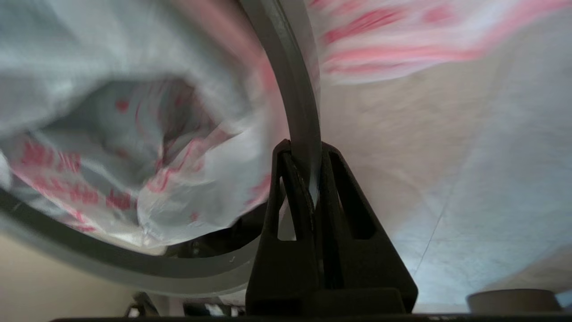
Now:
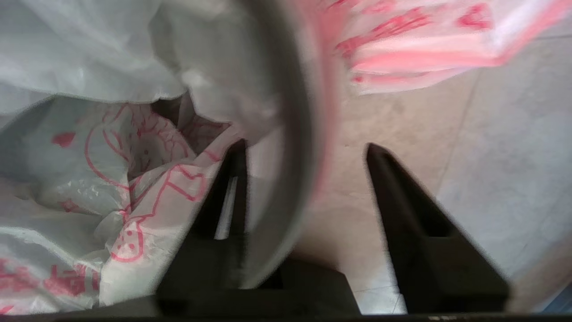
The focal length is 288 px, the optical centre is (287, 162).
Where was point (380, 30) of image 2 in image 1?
[353, 26]
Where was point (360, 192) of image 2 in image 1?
[380, 154]
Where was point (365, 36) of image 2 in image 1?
[341, 31]
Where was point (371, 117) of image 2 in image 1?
[388, 87]
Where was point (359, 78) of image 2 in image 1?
[339, 68]
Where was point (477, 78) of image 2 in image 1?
[509, 47]
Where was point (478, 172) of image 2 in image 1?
[512, 143]
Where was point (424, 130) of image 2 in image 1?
[446, 100]
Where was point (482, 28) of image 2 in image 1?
[450, 24]
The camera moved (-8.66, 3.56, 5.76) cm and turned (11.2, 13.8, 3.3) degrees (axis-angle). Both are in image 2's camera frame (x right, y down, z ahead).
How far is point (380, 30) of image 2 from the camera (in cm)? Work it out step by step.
Same point in image 1: (353, 26)
Lens distortion: small
Without the rotation = (353, 26) rotated by (-11.2, -13.8, -3.3) degrees = (275, 91)
Disparity in x = 275 - 380 = -105 px
Pixels from centre = 275 - 287 = -12 px
Depth = (focal length · move right - pixels from centre · move ahead) / disparity = (288 · (-8.66) - (-12) · 5.76) / (-105) = (-2494.08 - (-69.12)) / (-105) = -2424.96 / (-105) = 23.1 cm
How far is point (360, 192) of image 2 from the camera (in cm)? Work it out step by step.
Same point in image 1: (380, 154)
Lens distortion: small
Without the rotation = (380, 154) rotated by (-11.2, -13.8, -3.3) degrees = (309, 207)
Disparity in x = 309 - 360 = -51 px
Pixels from centre = 309 - 287 = 22 px
Depth = (focal length · move right - pixels from centre · move ahead) / disparity = (288 · (-8.66) - 22 · 5.76) / (-51) = (-2494.08 - 126.72) / (-51) = -2620.8 / (-51) = 51.4 cm
